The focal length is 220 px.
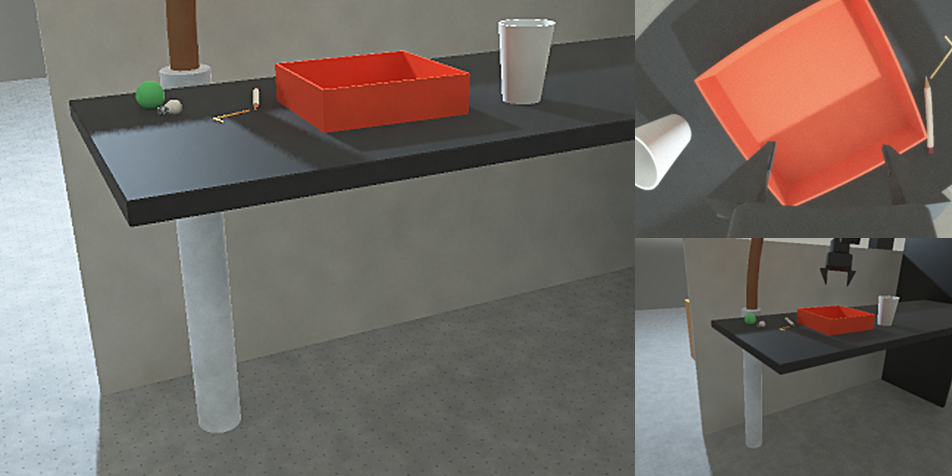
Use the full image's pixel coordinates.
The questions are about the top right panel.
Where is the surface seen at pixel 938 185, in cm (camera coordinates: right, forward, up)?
(26.6, 34.3, -13.1)

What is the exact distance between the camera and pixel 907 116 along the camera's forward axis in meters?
0.293

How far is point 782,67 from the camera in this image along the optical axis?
28.9 cm

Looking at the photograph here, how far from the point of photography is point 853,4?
0.817 ft

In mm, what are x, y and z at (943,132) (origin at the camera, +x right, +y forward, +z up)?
(245, 308, -26)

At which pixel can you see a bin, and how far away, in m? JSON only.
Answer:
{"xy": [816, 97], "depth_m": 0.299}

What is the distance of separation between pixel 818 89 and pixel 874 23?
0.115m

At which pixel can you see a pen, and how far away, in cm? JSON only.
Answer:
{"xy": [929, 116], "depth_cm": 29.2}

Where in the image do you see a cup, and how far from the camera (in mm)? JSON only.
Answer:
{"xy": [660, 145], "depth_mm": 241}

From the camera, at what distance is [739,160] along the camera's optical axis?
34.2 centimetres

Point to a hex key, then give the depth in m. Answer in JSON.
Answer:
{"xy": [945, 57], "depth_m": 0.268}

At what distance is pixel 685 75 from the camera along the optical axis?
303 mm

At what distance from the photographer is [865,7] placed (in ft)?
0.707

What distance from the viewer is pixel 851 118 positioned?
30.6 centimetres

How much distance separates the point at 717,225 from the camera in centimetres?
39.7
